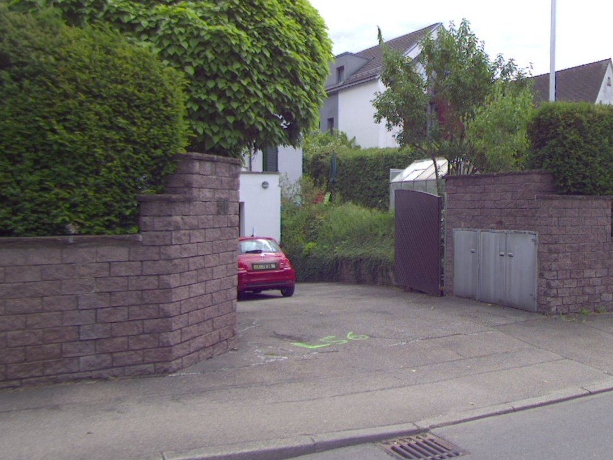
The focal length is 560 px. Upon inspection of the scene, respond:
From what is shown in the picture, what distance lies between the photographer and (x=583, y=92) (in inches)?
330

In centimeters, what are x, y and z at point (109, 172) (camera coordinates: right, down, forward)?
(-178, -51, 539)

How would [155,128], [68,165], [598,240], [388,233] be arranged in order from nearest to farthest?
[68,165] < [155,128] < [598,240] < [388,233]

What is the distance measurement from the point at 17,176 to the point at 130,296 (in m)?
1.33

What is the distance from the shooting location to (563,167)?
26.9 feet

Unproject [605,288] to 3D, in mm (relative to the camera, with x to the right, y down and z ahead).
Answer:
(4766, 902, 8417)

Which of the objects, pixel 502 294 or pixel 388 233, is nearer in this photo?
pixel 502 294

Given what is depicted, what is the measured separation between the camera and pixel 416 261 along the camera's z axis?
1111cm

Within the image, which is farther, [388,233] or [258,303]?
[388,233]

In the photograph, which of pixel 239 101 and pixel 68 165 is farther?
pixel 239 101

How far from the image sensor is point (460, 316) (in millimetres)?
7236

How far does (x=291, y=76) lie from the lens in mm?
7683

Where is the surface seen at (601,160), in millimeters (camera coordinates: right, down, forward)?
(4682, -1052, 8357)

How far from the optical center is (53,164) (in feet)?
16.9

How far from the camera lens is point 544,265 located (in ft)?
26.2

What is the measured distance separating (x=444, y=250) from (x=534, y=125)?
281 cm

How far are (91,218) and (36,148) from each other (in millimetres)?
838

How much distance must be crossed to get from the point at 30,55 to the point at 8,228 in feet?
4.62

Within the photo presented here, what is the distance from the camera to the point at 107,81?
5.33m

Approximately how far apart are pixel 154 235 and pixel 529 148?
6.20 m

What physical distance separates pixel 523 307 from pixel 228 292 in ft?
14.3

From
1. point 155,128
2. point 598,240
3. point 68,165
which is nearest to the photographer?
point 68,165

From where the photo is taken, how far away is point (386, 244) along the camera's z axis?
44.5ft
